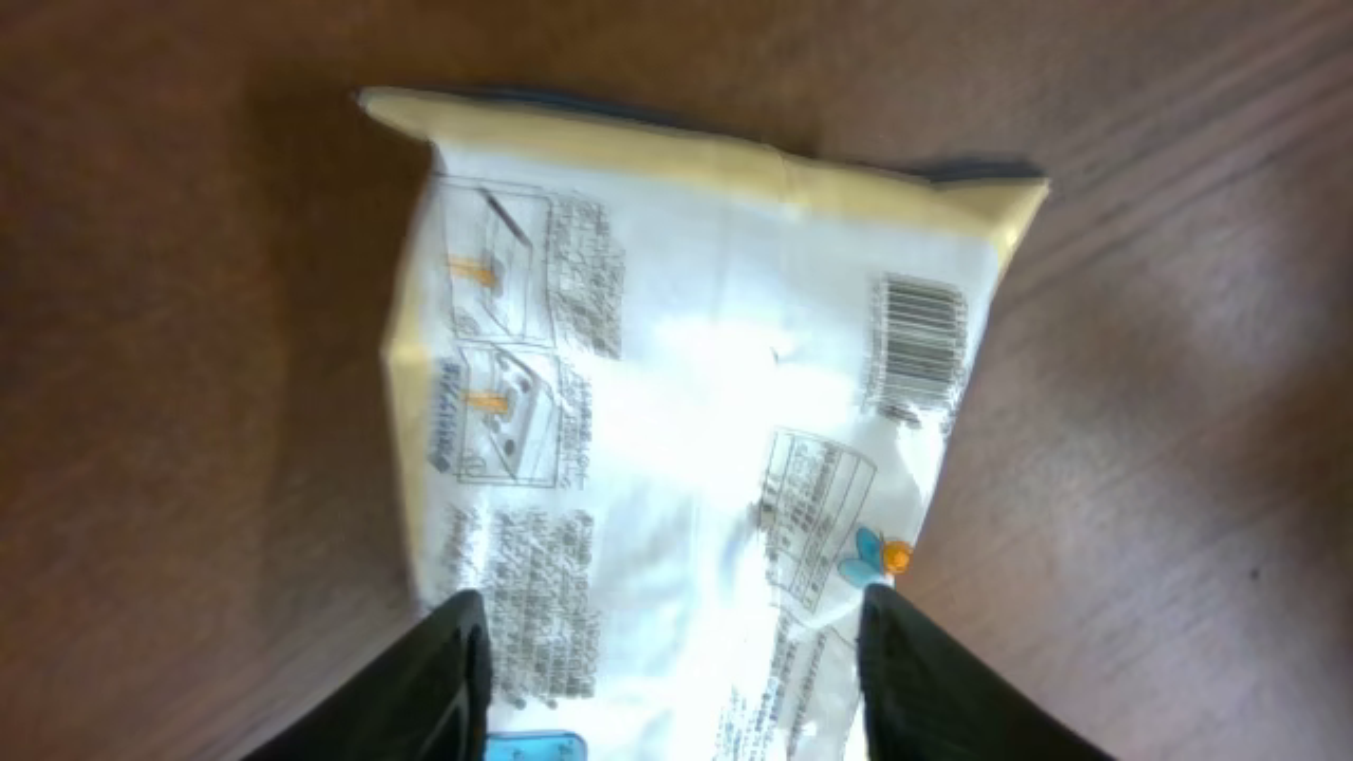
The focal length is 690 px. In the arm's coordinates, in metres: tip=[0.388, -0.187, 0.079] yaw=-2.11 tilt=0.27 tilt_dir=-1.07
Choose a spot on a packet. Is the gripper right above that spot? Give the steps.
Packet: at (677, 381)
Going straight down, the gripper lands at: (648, 518)
Gap right in the image ≈ 0.007 m
Gap up in the image ≈ 0.026 m
Image right, in the arm's axes = (cos(yaw), sin(yaw)) = (cos(-2.11), sin(-2.11)) = (-0.513, -0.858)
Image up, in the arm's axes = (-sin(yaw), cos(yaw)) = (0.858, -0.513)
Move = gap right × image right + gap up × image up = 0.007 × (-0.513, -0.858) + 0.026 × (0.858, -0.513) = (0.019, -0.019) m
Target = tip + move = (0.388, -0.187) + (0.019, -0.019) = (0.407, -0.206) m
Length of the move = √(0.019² + (-0.019)²) = 0.027 m
Lined up (within 0.02 m)? 0.027 ≥ 0.02, so no
